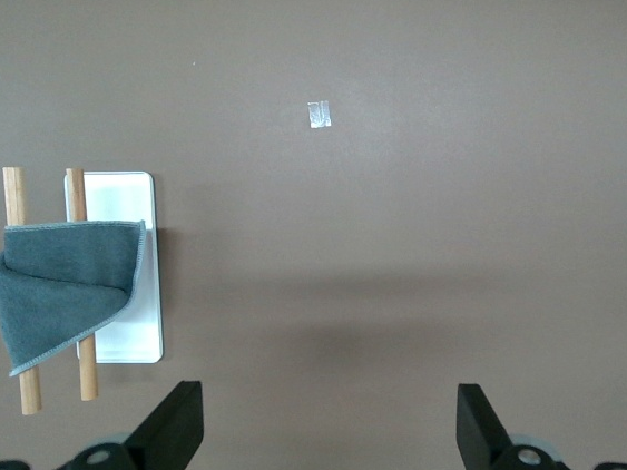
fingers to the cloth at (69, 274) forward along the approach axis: 10.4 inches
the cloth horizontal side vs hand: left
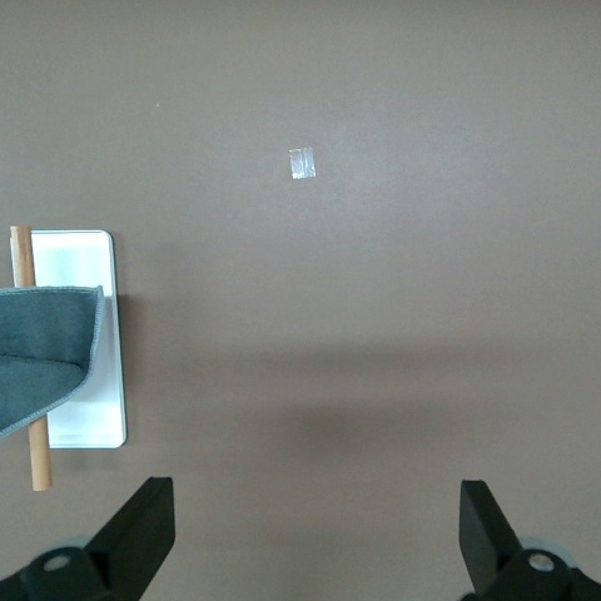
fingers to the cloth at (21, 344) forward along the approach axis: 10.3 inches
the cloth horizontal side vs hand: left
